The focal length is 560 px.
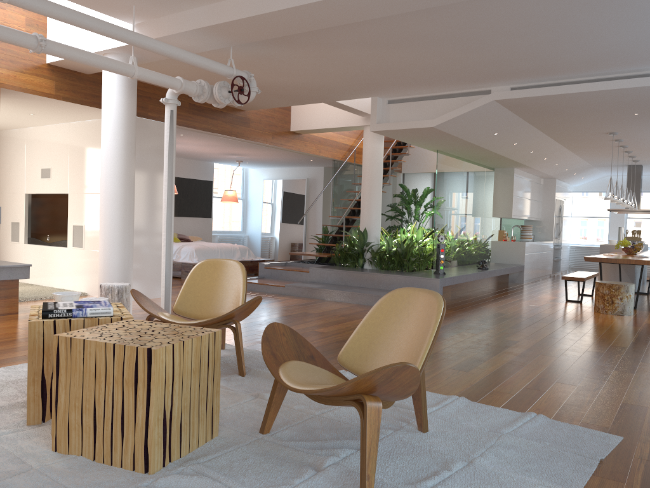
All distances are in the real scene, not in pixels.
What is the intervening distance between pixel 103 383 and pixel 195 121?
19.2ft

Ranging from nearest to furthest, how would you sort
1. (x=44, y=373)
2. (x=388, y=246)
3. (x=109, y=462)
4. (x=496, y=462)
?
1. (x=109, y=462)
2. (x=496, y=462)
3. (x=44, y=373)
4. (x=388, y=246)

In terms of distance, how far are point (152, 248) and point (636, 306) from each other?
664 centimetres

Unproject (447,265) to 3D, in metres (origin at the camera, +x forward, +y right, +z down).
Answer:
(9.45, 2.05, 0.36)

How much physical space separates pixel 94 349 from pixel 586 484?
2.13 m

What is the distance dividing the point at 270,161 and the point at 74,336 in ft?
32.7

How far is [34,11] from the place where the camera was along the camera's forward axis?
3.72 metres

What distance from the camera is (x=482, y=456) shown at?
8.39 feet

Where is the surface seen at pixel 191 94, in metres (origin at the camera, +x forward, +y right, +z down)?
(5.23, -1.24, -1.39)

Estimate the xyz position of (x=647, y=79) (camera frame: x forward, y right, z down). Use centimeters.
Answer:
(562, 322, -165)

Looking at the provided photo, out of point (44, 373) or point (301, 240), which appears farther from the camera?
point (301, 240)

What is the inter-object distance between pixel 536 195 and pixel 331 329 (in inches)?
342

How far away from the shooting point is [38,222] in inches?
317

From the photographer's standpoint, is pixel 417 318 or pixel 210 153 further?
pixel 210 153

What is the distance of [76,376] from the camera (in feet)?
7.91

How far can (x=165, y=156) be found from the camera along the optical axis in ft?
17.3

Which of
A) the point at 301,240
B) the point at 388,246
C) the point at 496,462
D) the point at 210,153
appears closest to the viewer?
the point at 496,462

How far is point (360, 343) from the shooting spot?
2838 mm

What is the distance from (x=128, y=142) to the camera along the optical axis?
5551 millimetres

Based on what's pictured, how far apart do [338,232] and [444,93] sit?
381cm

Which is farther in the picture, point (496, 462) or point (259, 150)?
point (259, 150)

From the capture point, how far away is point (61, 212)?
773cm

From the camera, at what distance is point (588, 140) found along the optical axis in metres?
9.03
